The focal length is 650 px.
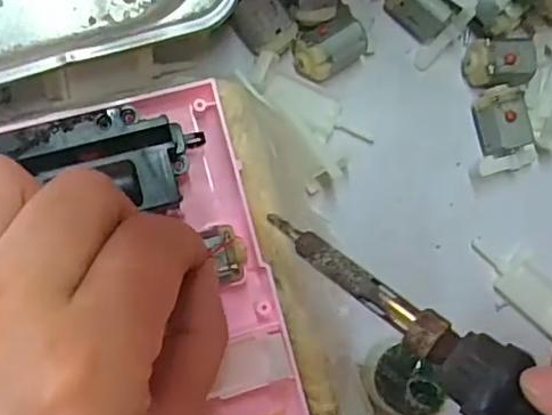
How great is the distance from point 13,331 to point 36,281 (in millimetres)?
13

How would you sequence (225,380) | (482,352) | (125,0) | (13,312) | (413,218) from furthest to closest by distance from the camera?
(413,218)
(125,0)
(225,380)
(482,352)
(13,312)

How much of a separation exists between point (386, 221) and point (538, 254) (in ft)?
0.229

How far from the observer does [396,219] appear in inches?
11.11

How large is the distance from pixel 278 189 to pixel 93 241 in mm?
91

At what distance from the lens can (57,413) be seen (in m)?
0.133

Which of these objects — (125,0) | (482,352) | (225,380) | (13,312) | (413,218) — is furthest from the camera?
(413,218)

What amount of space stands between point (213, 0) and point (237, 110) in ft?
0.130

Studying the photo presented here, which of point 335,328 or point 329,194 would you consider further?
point 329,194

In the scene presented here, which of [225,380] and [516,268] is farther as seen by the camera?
[516,268]

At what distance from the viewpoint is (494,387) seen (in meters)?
0.165

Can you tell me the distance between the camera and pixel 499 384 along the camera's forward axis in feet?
0.542

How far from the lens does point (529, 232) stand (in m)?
0.291

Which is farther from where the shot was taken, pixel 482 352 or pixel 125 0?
pixel 125 0

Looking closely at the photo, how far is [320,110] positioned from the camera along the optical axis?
0.273m

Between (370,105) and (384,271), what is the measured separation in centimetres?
7.1

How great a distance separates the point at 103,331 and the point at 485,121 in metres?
0.200

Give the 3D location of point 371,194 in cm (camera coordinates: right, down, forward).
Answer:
(4.1, -0.6, 28.1)

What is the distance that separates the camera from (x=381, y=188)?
0.282 m

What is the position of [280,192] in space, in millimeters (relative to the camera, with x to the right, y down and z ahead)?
(2, -6, 236)

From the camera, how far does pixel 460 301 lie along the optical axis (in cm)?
28.6

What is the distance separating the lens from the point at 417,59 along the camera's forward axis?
0.285m

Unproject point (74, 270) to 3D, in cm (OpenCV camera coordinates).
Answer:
(-4.7, 1.5, 14.9)
